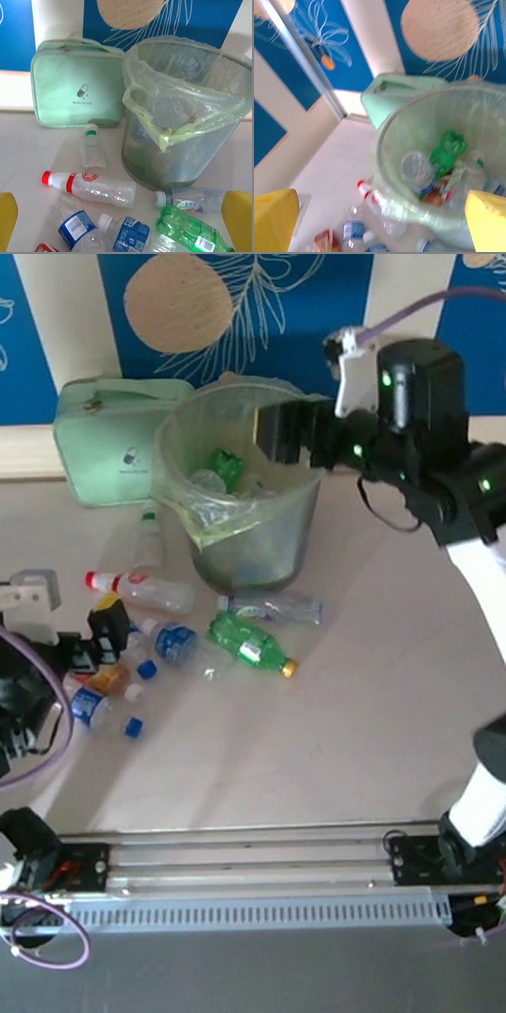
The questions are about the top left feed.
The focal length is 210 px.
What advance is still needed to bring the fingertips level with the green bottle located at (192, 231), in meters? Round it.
0.18 m forward.

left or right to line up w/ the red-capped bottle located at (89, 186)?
Left, no doubt.

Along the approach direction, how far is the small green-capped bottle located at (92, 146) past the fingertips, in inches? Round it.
Approx. 14 in.

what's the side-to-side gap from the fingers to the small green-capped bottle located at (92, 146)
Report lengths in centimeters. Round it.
Roughly 6 cm left for the small green-capped bottle located at (92, 146).

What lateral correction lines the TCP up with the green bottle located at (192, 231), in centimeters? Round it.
13 cm right, more or less.

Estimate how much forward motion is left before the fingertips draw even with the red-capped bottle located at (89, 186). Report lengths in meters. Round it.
It's 0.25 m.

